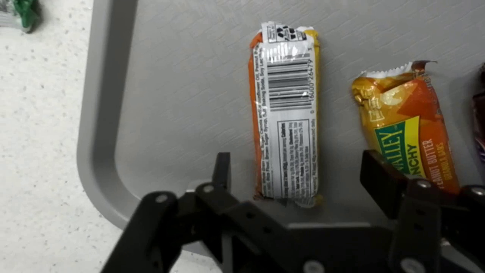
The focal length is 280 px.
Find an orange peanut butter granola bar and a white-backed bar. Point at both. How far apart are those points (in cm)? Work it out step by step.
Orange peanut butter granola bar: at (409, 129), depth ≈ 16.2 cm
White-backed bar: at (286, 121), depth ≈ 16.5 cm
Difference across the image ≈ 7.2 cm
Depth difference = 16.5 - 16.2 = 0.3 cm
Distance = sqrt(difference across the image^2 + depth difference^2) = sqrt(7.2^2 + 0.3^2) = 7.2 cm
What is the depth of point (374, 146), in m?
0.176
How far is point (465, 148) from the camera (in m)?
0.188
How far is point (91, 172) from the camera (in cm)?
19.7
